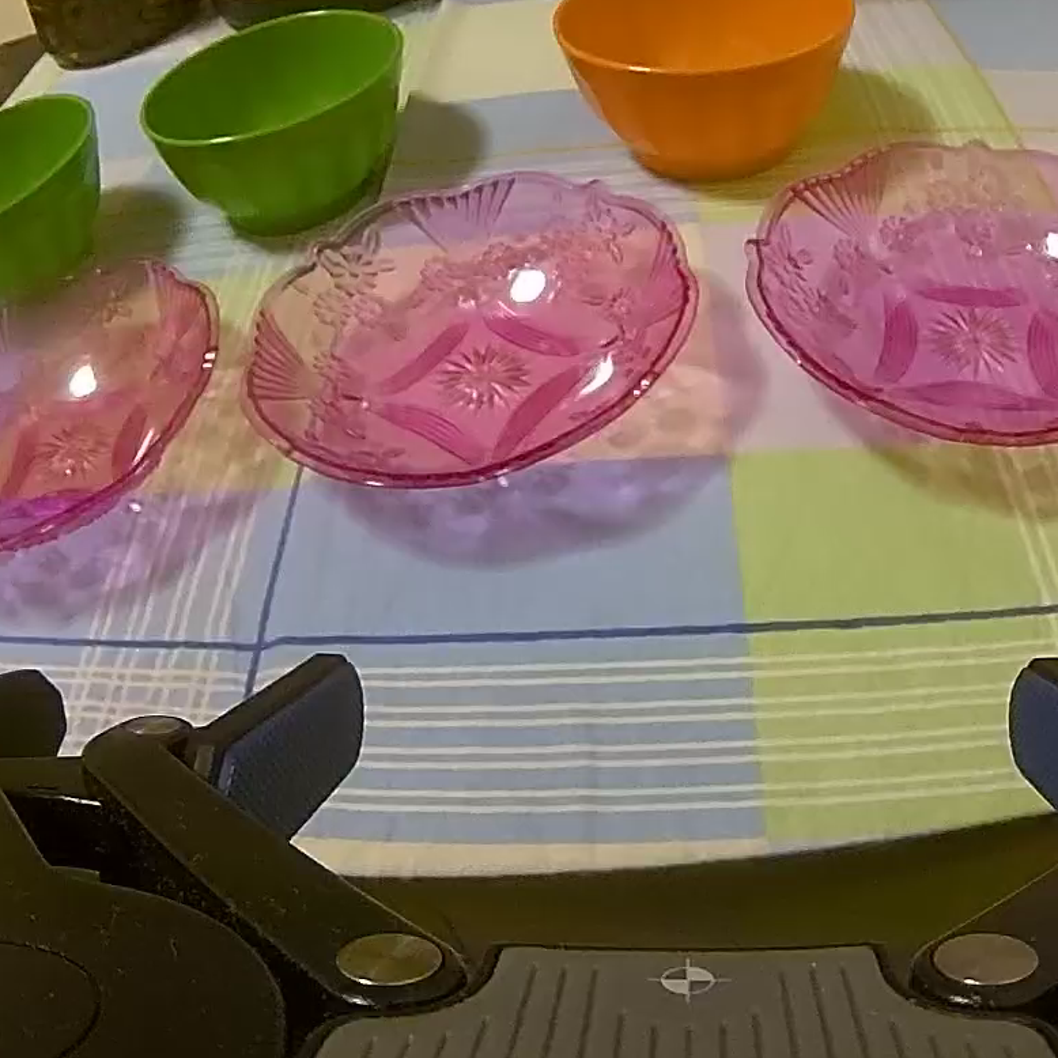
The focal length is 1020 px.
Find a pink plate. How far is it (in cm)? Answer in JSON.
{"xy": [472, 332], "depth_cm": 44.1}
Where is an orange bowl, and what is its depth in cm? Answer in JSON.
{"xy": [752, 68], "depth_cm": 43.2}
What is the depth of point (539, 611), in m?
0.340
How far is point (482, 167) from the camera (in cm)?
53.7
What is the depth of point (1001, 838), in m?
0.275
